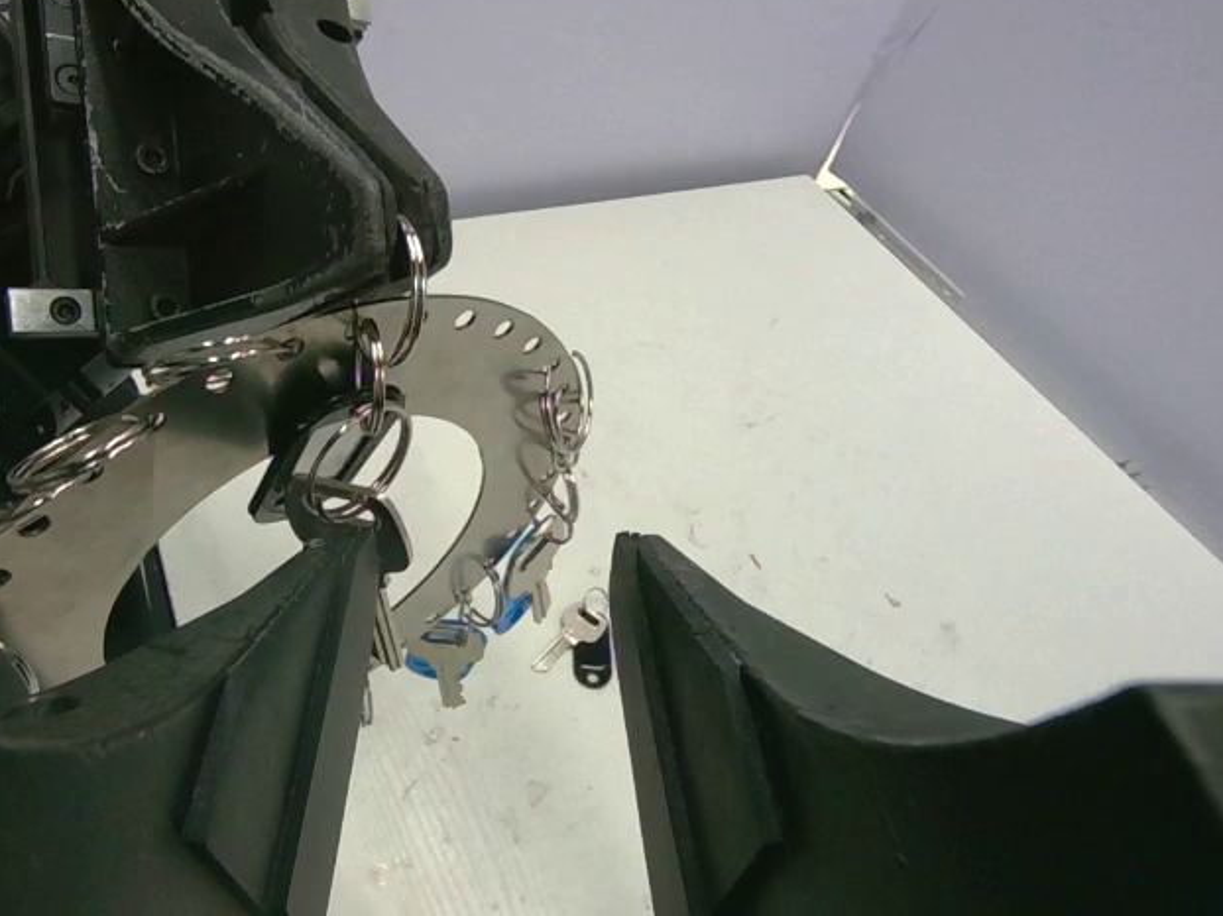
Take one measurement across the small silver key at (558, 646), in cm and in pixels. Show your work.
Actual size ≈ 4.8 cm
Opposite edges: (535, 670), (592, 613)
Size in the image = √((592 - 535)² + (670 - 613)²) = 81 px
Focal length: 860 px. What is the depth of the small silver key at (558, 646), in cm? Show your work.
Distance = focal length × actual size / size in the image = 860 × 4.8 / 81 = 51.0 cm
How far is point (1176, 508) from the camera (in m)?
0.675
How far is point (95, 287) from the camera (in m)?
0.178
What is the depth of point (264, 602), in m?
0.105
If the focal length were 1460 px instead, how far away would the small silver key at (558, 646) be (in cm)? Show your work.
Distance = focal length × actual size / size in the image = 1460 × 4.8 / 81 = 86.5 cm
